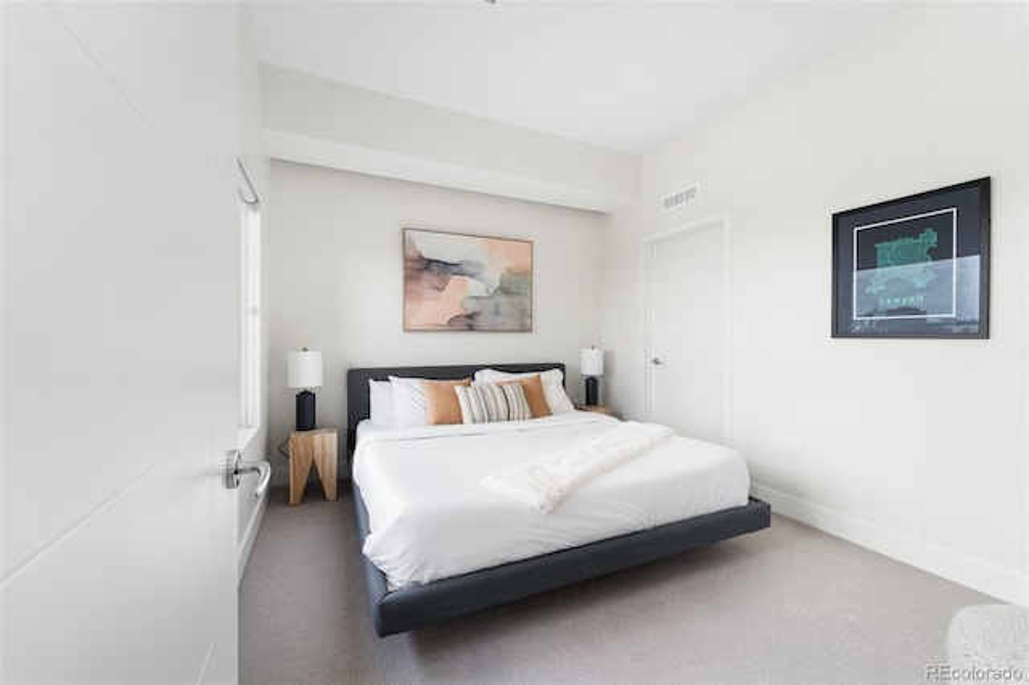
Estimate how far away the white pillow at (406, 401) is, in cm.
330.9
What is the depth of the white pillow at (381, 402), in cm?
343.0
